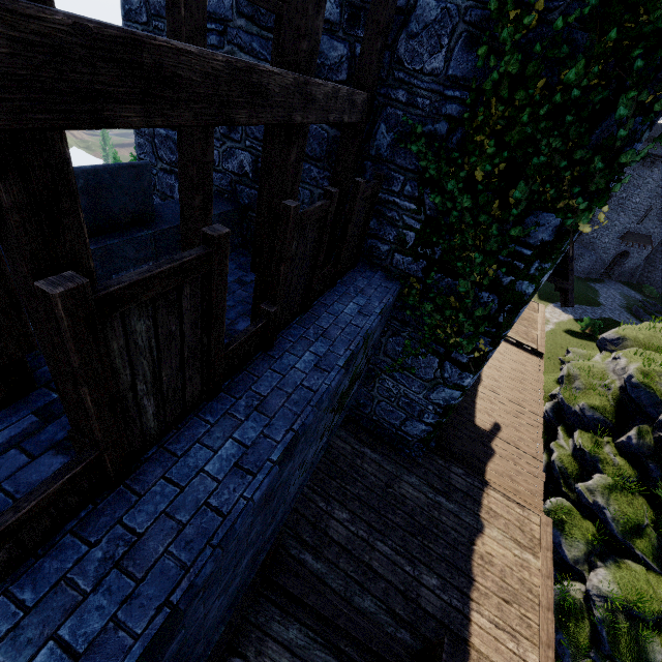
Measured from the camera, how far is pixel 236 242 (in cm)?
784

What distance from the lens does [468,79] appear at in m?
4.61

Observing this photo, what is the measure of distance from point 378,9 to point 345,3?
3.25 feet

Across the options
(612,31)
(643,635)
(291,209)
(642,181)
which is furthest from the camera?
(642,181)

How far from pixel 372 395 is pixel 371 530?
9.25 feet

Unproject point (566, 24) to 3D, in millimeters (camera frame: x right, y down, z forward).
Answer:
(2733, -3561, 3844)

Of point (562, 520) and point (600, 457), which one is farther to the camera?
point (600, 457)

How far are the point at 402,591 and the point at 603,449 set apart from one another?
44.3 ft

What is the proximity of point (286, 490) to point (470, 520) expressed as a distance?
5.16 metres

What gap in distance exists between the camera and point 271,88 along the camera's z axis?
2.57 meters

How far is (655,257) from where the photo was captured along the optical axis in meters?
47.5

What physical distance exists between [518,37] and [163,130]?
7236 millimetres

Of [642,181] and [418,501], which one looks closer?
[418,501]

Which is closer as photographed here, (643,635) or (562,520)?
(643,635)

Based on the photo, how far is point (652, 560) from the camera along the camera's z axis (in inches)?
442

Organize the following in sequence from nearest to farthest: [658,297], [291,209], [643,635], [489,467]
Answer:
[291,209] → [489,467] → [643,635] → [658,297]

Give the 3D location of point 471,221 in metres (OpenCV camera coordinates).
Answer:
(2.20, -1.71, 5.19)

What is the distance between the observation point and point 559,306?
32.8 metres

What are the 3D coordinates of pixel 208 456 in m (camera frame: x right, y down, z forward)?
(-1.03, 1.06, 2.78)

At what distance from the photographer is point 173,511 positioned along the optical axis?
2404 mm

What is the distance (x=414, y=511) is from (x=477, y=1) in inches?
333

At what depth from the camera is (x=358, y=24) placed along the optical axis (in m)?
4.95

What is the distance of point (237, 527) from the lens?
2461 mm
